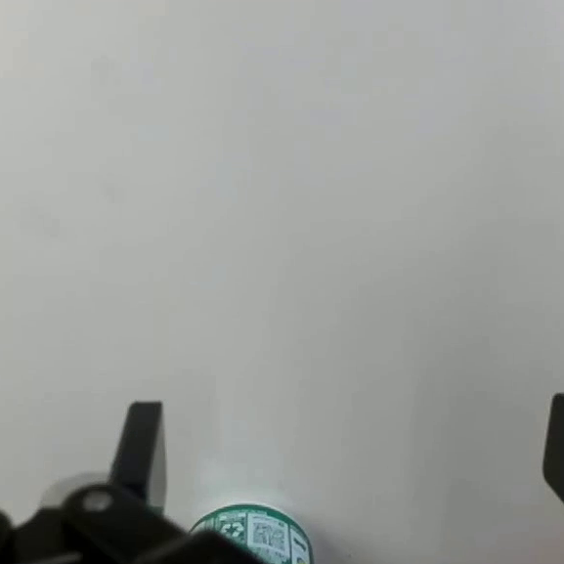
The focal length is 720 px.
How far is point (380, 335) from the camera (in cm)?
27.1
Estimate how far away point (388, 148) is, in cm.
24.4
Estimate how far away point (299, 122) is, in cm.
24.2
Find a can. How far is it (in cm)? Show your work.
Position in the image: (275, 539)
Edges: (215, 510), (313, 559)
Size in the image = sqrt((313 - 215)^2 + (559 - 510)^2) = 110 px
Real size ≈ 4.4 cm
Distance = focal length * real size / size in the image = 720 * 4.4 / 110 = 28.8 cm
